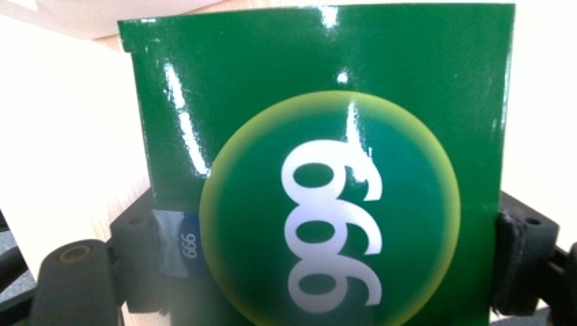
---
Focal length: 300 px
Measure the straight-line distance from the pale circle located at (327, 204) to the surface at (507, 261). 4.4 cm
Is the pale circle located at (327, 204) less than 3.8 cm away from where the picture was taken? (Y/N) N
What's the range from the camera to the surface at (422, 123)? 6.3 cm
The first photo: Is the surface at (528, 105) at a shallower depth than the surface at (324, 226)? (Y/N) N
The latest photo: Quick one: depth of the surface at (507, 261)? 6.8 cm
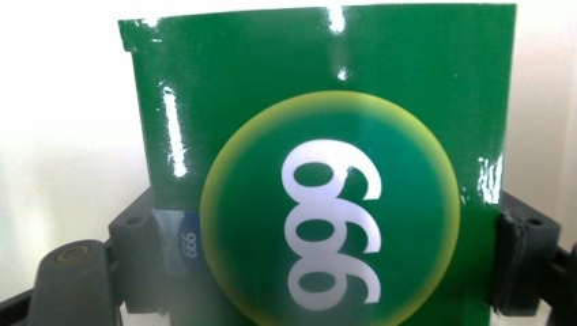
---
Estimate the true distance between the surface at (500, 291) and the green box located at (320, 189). 5.1 cm
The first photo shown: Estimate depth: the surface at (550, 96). 16.6 cm
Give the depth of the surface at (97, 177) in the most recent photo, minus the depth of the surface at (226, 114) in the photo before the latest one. 10.4 cm
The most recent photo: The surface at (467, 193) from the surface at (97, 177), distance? 18.1 cm
